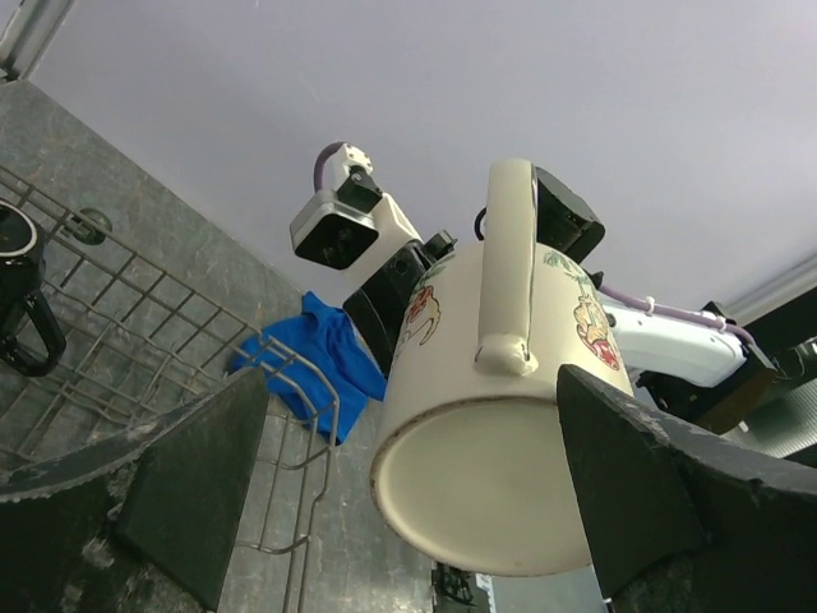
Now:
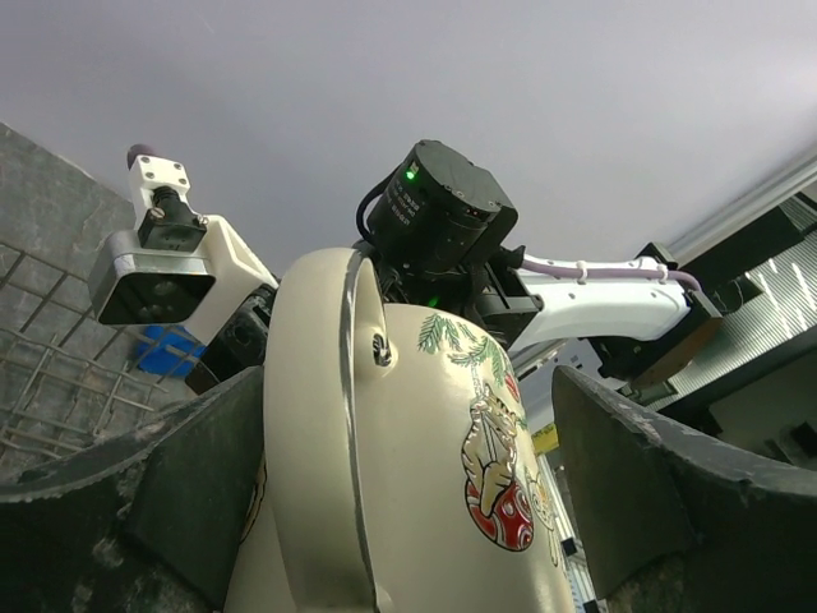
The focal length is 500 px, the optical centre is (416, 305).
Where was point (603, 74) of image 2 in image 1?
[661, 144]
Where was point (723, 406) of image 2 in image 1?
hidden
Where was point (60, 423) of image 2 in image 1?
hidden
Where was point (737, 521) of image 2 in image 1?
on the gripper
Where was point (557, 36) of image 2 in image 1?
[619, 110]
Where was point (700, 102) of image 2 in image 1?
[757, 173]
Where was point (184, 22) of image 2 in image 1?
[295, 91]
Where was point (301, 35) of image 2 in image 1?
[392, 104]
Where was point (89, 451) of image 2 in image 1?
on the gripper
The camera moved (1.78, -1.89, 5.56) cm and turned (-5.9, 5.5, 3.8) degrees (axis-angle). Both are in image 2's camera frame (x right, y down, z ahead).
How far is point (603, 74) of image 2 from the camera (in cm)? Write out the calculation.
In image 1: (661, 144)
Lens distortion: small
Corrected for the turn = (661, 144) rotated by (5.9, -5.5, -3.8) degrees = (600, 78)
Disparity in y = 78 − 74 = 4 px, too small to triangulate
Depth ≈ 65.2 cm
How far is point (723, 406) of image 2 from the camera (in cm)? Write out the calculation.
In image 1: hidden, so can't triangulate
Depth ≈ 408.4 cm
